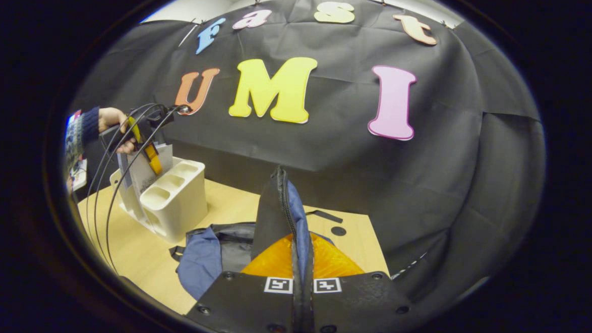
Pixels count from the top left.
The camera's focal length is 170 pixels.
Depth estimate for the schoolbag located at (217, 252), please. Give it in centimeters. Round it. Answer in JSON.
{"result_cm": 32}

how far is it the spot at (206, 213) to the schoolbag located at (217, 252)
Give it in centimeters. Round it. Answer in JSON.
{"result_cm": 22}

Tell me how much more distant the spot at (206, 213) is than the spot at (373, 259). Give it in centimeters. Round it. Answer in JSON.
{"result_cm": 12}

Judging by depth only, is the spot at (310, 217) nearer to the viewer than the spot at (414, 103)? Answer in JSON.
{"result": false}

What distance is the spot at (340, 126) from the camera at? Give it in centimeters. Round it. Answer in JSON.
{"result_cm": 53}

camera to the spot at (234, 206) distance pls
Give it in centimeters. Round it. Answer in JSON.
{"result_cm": 60}

